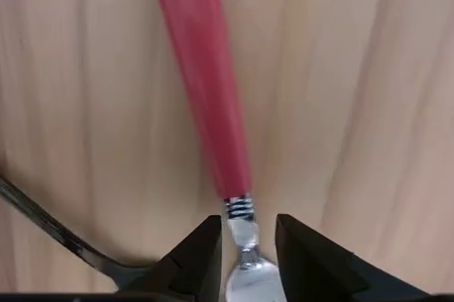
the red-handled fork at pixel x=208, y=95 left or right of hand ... left
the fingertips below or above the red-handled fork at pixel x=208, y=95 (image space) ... below
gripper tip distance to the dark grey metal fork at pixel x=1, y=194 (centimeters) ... 8.5
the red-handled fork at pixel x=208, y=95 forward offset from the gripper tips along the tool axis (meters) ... 0.008
